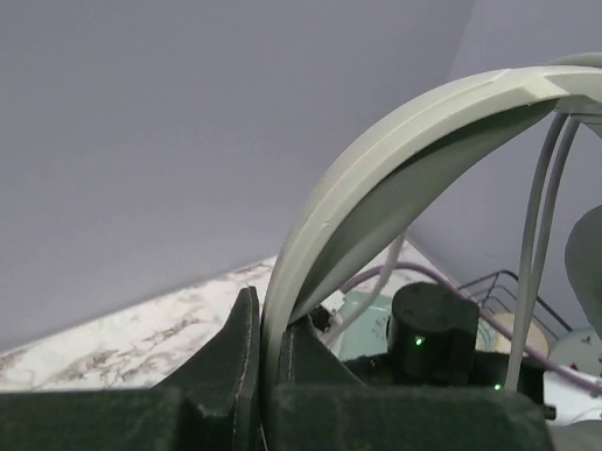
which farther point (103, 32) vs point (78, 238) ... point (78, 238)
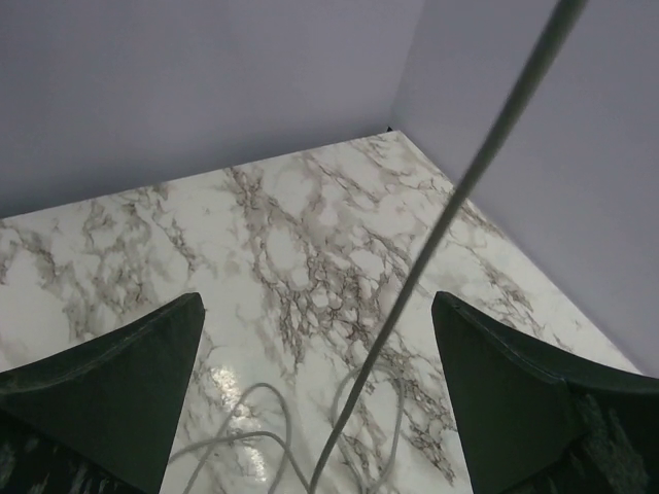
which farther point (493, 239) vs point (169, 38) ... point (493, 239)
